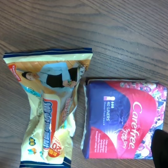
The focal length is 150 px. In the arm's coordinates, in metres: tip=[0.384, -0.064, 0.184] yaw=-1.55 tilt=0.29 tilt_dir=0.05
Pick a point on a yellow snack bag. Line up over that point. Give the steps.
Yellow snack bag: at (50, 107)
Where the gripper would land: (69, 94)
Gap right in the picture ≈ -0.026 m
Gap up in the picture ≈ -0.017 m
Picture right, in the arm's axes = (cos(yaw), sin(yaw)) = (cos(-1.55), sin(-1.55)) = (0.021, -1.000)
Picture up, in the arm's axes = (-sin(yaw), cos(yaw)) = (1.000, 0.021)
Move = gap right × picture right + gap up × picture up = -0.026 × (0.021, -1.000) + (-0.017) × (1.000, 0.021) = (-0.018, 0.026) m
Goal = tip + move = (0.384, -0.064) + (-0.018, 0.026) = (0.366, -0.038) m
Distance to move = √((-0.018)² + 0.026²) = 0.032 m
Lined up before moving (within 0.02 m)? 0.032 ≥ 0.02, so no
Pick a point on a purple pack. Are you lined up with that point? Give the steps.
Purple pack: at (124, 118)
Where the gripper would land: (69, 94)
Gap right in the picture ≈ 0.084 m
Gap up in the picture ≈ -0.041 m
Picture right, in the arm's axes = (cos(yaw), sin(yaw)) = (cos(-1.55), sin(-1.55)) = (0.021, -1.000)
Picture up, in the arm's axes = (-sin(yaw), cos(yaw)) = (1.000, 0.021)
Move = gap right × picture right + gap up × picture up = 0.084 × (0.021, -1.000) + (-0.041) × (1.000, 0.021) = (-0.039, -0.085) m
Goal = tip + move = (0.384, -0.064) + (-0.039, -0.085) = (0.345, -0.149) m
Distance to move = √((-0.039)² + (-0.085)²) = 0.094 m
Lined up (within 0.02 m)? 0.094 ≥ 0.02, so no
